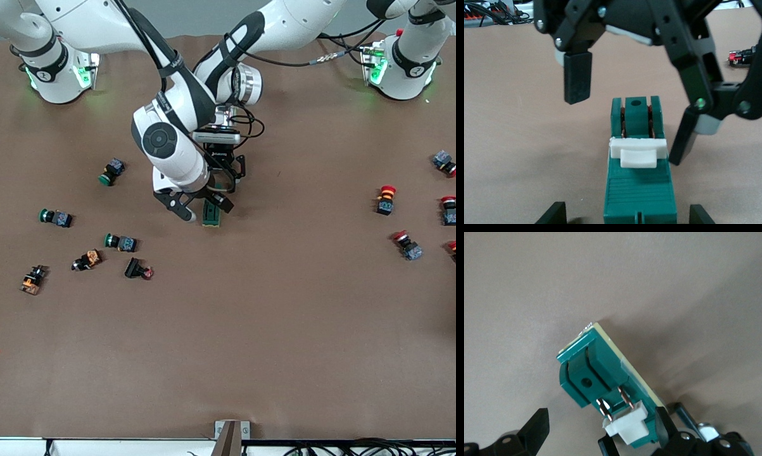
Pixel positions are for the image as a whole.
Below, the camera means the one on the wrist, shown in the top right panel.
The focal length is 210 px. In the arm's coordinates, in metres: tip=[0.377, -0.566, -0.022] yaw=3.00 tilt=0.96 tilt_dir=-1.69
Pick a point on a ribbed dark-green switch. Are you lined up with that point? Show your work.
Ribbed dark-green switch: pixel (639, 176)
Spot straight below the gripper: (628, 215)
Error right in the image: about 0.010 m
Error up in the image: about 0.005 m
Image right, in the arm's axes = (cos(yaw), sin(yaw)) = (cos(3.00), sin(3.00)) = (-0.990, 0.141)
Image up, in the arm's axes = (-sin(yaw), cos(yaw)) = (-0.141, -0.990)
Move = error right * image right + error up * image up = 0.010 * (-0.990, 0.141) + 0.005 * (-0.141, -0.990) = (-0.011, -0.004) m
New position = tip + move = (0.377, -0.566) + (-0.011, -0.004) = (0.366, -0.570) m
Length of the move = sqrt((-0.011)^2 + (-0.004)^2) = 0.012 m
Lined up (within 0.02 m)? 0.012 < 0.02, so yes
